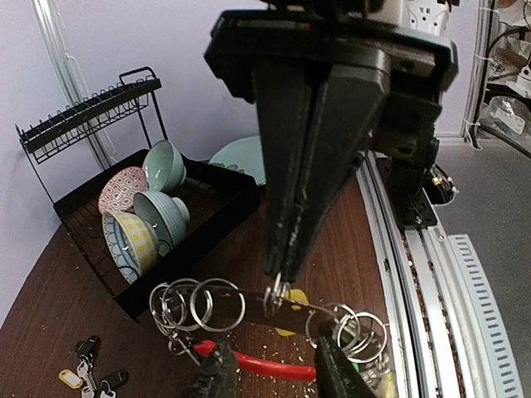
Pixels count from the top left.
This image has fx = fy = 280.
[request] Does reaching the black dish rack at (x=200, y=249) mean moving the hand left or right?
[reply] Left
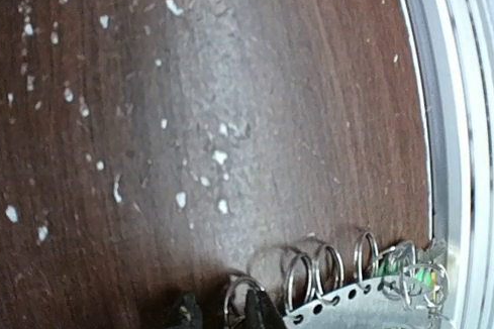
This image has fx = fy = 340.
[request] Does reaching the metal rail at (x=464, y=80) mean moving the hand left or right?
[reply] Right
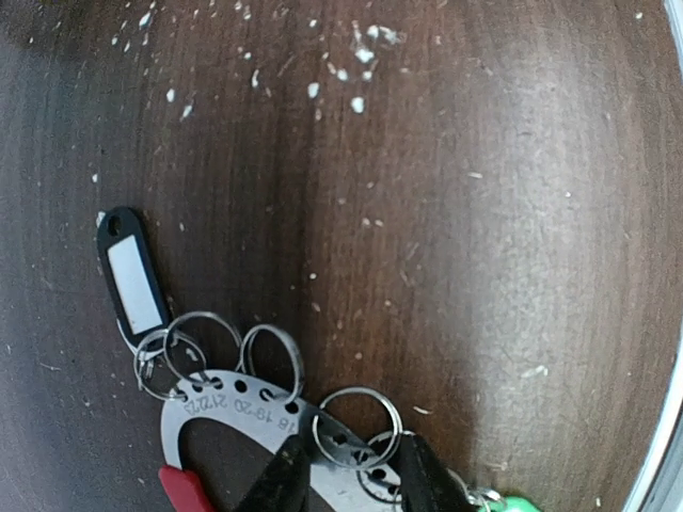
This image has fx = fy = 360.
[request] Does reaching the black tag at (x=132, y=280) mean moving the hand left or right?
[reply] Left
